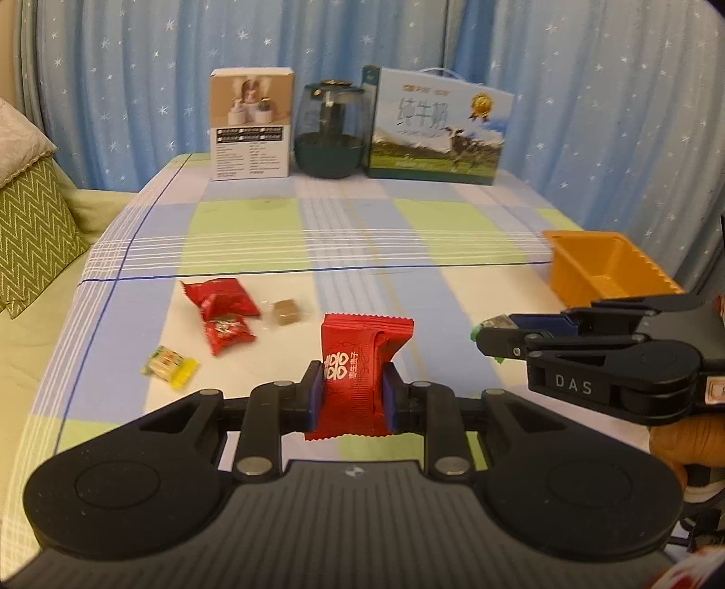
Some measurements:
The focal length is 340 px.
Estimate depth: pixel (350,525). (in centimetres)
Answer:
4.5 centimetres, roughly.
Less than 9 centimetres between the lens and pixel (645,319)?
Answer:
No.
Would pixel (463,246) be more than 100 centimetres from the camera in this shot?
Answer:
No.
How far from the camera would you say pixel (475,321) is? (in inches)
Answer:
Somewhere near 12.8 inches.
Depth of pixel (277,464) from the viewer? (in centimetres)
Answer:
Depth: 6.2 centimetres.
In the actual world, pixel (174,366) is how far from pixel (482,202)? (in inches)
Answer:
They're about 21.3 inches apart.
